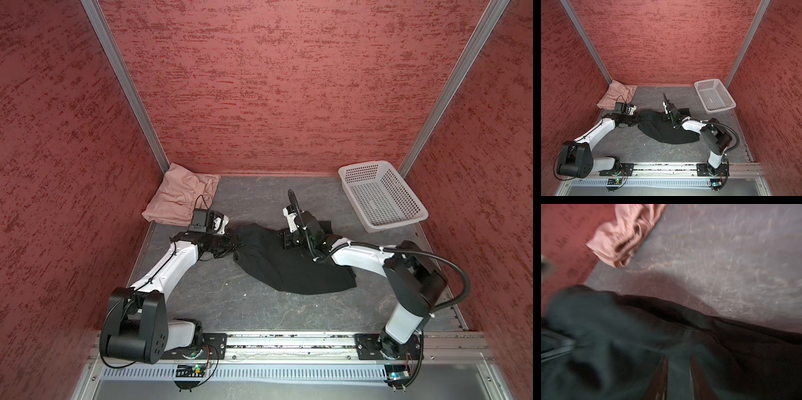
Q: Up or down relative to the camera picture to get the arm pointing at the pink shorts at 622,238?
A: Up, in the image.
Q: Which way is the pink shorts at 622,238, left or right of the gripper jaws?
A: Left, I think.
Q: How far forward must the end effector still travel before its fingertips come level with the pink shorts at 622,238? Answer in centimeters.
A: It's 35.7 centimetres.
